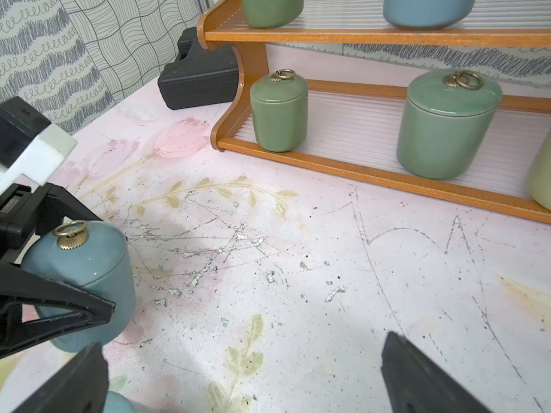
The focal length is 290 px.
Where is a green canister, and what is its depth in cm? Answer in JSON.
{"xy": [279, 90], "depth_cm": 35.4}
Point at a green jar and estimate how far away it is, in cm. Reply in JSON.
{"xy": [451, 103], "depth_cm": 27.3}
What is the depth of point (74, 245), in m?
0.222
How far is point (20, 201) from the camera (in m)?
0.231
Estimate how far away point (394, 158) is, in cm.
36.9
